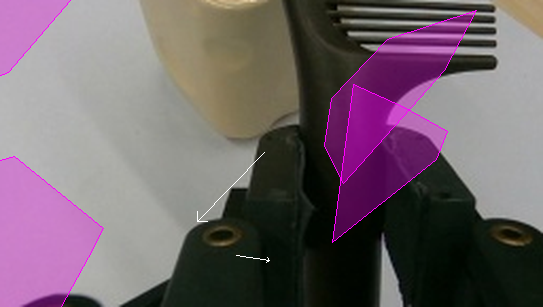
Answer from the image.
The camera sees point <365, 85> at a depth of 0.076 m.
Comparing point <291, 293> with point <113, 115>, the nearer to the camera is point <291, 293>.
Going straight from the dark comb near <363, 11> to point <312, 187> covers 0.033 m.
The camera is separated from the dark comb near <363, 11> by 0.077 m.
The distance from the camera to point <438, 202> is 0.068 m.
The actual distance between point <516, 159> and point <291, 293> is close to 0.225 m.
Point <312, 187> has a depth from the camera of 0.087 m.
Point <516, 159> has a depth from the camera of 0.253 m.
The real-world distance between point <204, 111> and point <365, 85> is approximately 0.170 m.
